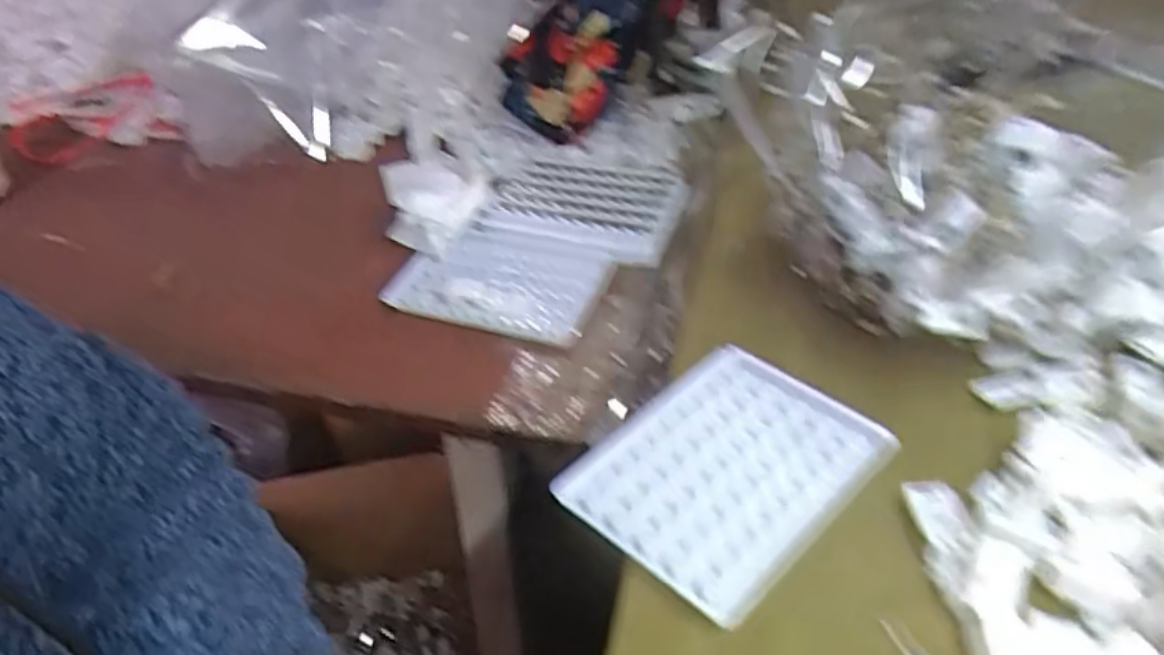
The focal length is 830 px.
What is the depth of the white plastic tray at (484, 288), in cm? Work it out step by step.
Edge pixels: (405, 264), (594, 306)
Real size ≈ 12.7 cm
Size in the image = √((594 − 405)² + (306 − 264)²) = 194 px
Depth = focal length × real size ÷ size in the image = 830 × 12.7 ÷ 194 = 54.3 cm
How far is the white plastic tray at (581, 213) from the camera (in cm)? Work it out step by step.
Edge pixels: (497, 178), (677, 226)
Real size ≈ 13.4 cm
Size in the image = √((677 − 497)² + (226 − 178)²) = 186 px
Depth = focal length × real size ÷ size in the image = 830 × 13.4 ÷ 186 = 59.8 cm
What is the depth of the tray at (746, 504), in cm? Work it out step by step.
Edge pixels: (808, 384), (641, 566)
Real size ≈ 11.0 cm
Size in the image = √((808 − 641)² + (566 − 384)²) = 247 px
Depth = focal length × real size ÷ size in the image = 830 × 11.0 ÷ 247 = 37.0 cm
